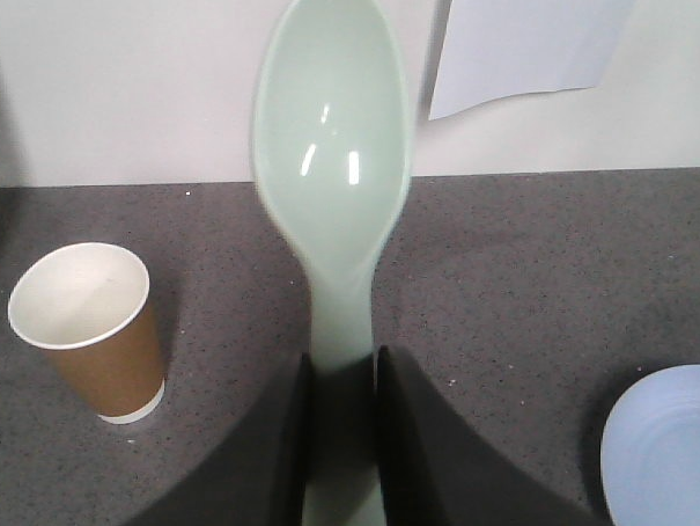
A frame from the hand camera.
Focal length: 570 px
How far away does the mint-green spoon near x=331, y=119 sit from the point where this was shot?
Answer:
5.6 in
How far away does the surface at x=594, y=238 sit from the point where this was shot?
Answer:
24.1 in
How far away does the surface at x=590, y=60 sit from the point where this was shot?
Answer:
22.6 in
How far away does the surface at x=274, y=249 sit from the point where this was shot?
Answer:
23.1 in
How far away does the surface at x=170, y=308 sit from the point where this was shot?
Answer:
20.9 in
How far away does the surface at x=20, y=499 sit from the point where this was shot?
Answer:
16.3 in
